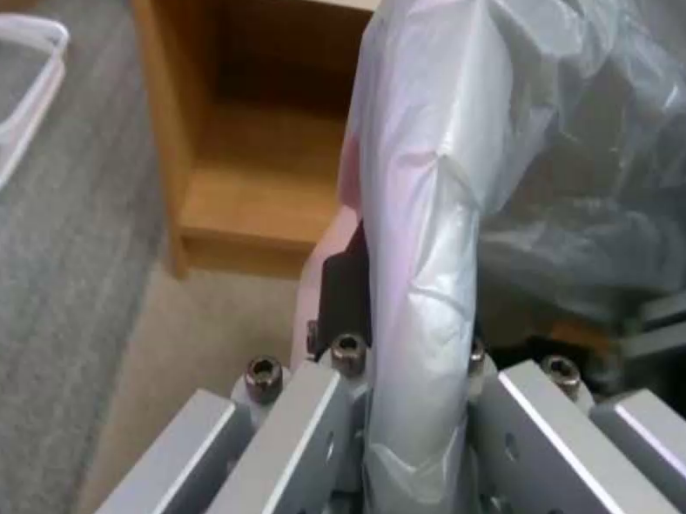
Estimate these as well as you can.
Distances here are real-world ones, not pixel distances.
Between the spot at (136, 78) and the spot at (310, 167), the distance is 36.6 centimetres.
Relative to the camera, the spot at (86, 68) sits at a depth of 69.0 centimetres.
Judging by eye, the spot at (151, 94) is 37.6 centimetres from the camera.
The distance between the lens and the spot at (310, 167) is 54.1 centimetres.
